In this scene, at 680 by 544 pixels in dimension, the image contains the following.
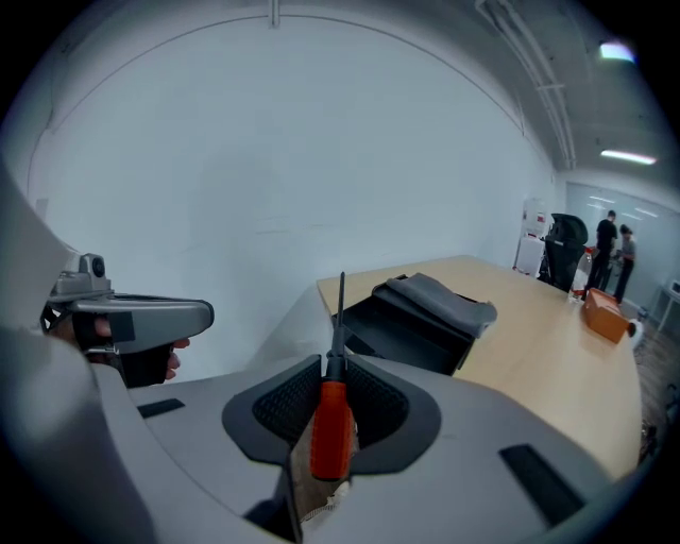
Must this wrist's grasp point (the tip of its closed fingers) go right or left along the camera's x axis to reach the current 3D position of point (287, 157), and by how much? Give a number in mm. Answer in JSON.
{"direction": "left", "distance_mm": 184}

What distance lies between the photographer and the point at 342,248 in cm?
66.3

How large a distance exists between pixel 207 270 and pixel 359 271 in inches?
25.22

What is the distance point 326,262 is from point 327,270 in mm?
33

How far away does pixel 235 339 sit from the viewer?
0.653 meters

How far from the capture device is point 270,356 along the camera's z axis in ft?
2.413

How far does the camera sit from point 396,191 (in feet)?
2.128

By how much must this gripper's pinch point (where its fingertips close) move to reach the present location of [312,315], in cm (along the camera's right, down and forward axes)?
(-12.0, 14.8, 61.9)

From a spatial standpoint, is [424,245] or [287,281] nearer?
[287,281]

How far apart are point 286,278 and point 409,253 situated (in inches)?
23.55

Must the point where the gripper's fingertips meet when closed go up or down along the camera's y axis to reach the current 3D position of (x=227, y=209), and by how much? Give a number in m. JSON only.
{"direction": "up", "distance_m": 0.277}

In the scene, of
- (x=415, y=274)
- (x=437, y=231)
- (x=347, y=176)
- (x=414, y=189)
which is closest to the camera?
(x=415, y=274)

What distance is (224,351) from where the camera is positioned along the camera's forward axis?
653 millimetres

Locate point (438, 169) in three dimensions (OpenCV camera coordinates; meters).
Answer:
(0.506, -0.530, 0.671)

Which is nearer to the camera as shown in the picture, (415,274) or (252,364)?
(415,274)

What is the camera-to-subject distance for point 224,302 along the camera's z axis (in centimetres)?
58.8

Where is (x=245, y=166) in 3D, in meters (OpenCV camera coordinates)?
(-0.334, -0.374, 0.459)

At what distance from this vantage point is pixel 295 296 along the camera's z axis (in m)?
0.673

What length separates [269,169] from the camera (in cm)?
48.9

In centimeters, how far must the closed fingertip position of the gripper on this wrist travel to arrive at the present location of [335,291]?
44.3

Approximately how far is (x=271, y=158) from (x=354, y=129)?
347 millimetres

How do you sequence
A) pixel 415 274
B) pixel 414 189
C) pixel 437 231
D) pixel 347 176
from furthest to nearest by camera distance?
pixel 437 231 → pixel 414 189 → pixel 347 176 → pixel 415 274

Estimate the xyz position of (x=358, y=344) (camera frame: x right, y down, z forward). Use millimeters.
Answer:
(33, 130, 271)

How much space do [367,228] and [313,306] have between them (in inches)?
16.36

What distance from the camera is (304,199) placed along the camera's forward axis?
55.9cm

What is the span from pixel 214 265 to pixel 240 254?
0.121 m
